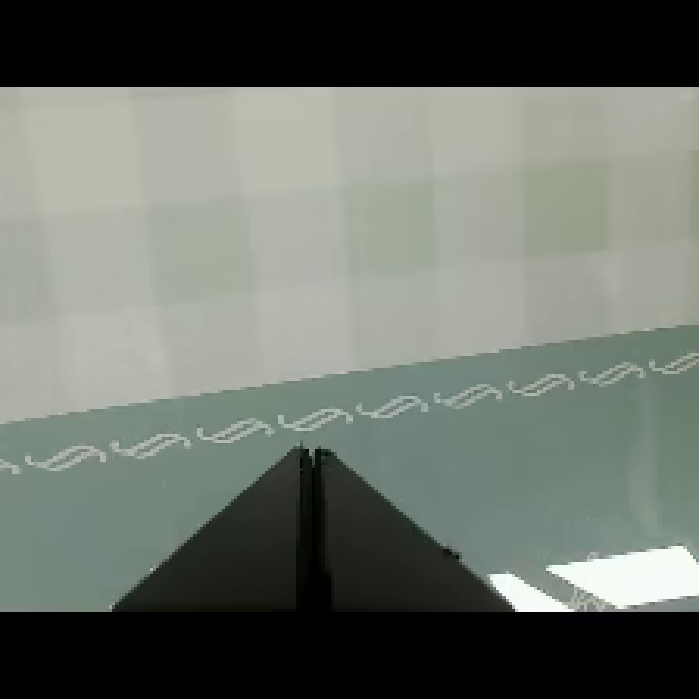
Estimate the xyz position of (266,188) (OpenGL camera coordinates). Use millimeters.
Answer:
(-24, 69, -299)

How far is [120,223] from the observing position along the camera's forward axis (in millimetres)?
292

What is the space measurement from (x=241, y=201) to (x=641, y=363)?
0.197m

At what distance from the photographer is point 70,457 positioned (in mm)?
309

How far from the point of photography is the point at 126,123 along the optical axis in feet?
0.934

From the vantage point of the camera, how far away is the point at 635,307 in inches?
13.38

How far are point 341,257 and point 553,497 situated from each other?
0.154 metres

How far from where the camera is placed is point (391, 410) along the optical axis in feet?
1.083

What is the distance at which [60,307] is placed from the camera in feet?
0.968

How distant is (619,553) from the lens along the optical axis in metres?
0.369

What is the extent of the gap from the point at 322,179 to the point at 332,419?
10.2cm

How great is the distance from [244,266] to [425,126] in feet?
0.306

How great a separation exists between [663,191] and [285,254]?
0.554 feet

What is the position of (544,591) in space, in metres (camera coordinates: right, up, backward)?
(0.107, -0.113, -0.367)

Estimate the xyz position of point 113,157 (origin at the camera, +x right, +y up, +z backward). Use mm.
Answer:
(-81, 78, -287)

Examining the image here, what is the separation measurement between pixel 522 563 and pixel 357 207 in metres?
0.188

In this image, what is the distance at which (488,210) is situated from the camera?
317mm

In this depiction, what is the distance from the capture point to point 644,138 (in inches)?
12.65
